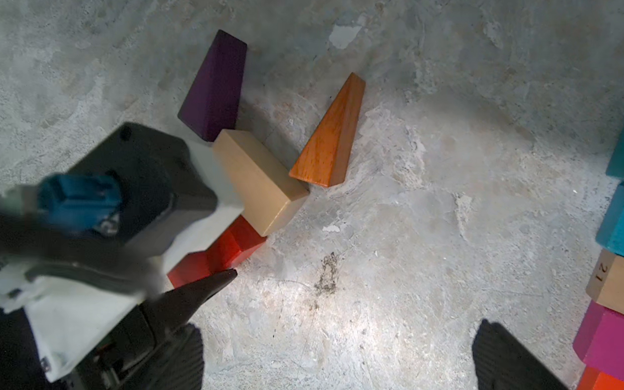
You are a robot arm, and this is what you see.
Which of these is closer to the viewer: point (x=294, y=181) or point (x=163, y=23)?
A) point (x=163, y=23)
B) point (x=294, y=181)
B) point (x=294, y=181)
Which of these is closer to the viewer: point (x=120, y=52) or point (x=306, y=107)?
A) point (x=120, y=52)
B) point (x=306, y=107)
B) point (x=306, y=107)
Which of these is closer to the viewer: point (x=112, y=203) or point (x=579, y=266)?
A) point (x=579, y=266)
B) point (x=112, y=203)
B) point (x=112, y=203)
